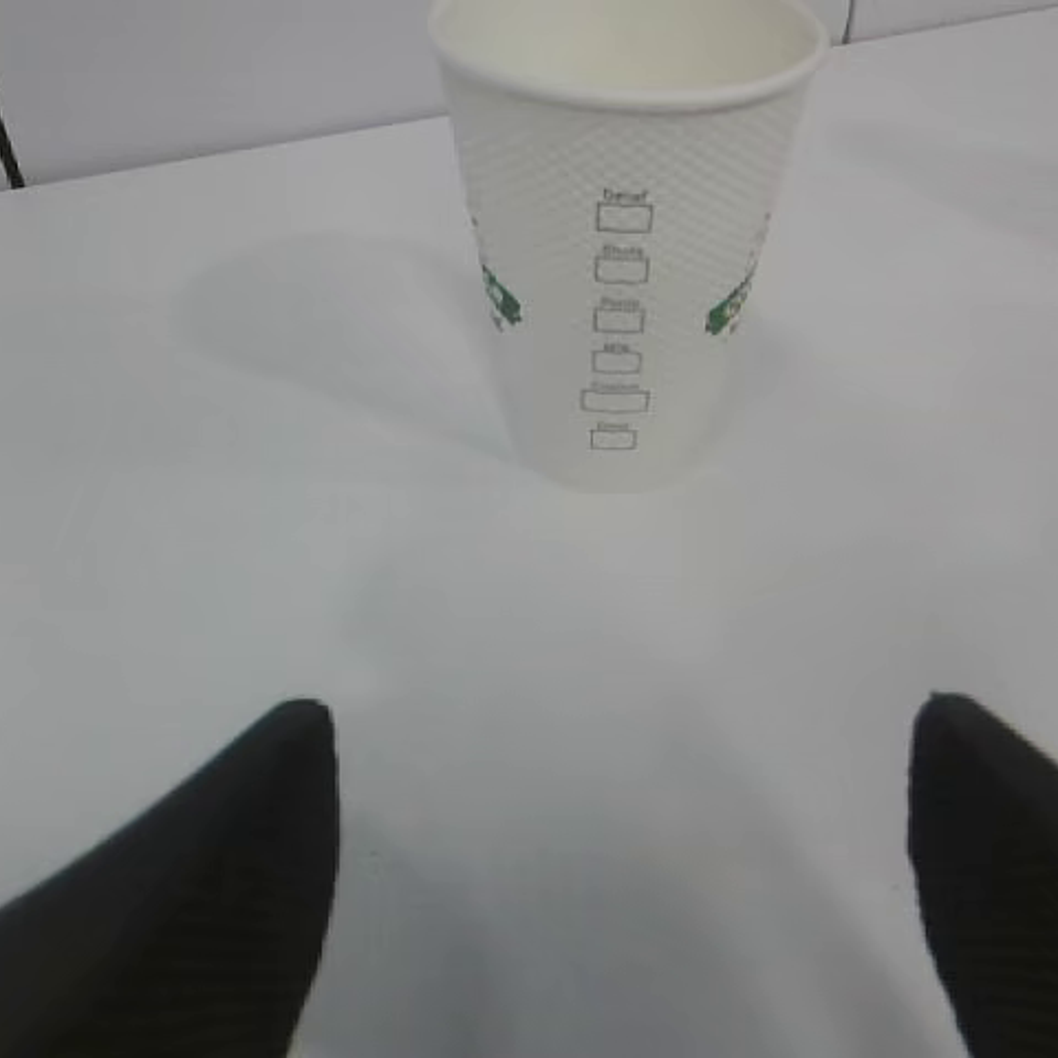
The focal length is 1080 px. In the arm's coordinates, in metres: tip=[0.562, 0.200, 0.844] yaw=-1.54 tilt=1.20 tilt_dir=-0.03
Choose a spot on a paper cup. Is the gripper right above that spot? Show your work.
Paper cup: pixel (627, 126)
Spot straight below the gripper: below the picture
Error right in the picture ≈ -0.003 m
Error up in the picture ≈ 0.122 m
Picture right, in the arm's axes = (cos(yaw), sin(yaw)) = (cos(-1.54), sin(-1.54)) = (0.031, -1.000)
Picture up, in the arm's axes = (-sin(yaw), cos(yaw)) = (1.000, 0.031)
Move = error right × picture right + error up × picture up = -0.003 × (0.031, -1.000) + 0.122 × (1.000, 0.031) = (0.122, 0.007) m
Target = tip + move = (0.562, 0.200) + (0.122, 0.007) = (0.684, 0.207) m
Length of the move = √(0.122² + 0.007²) = 0.122 m
Lined up (within 0.02 m)? 0.122 ≥ 0.02, so no
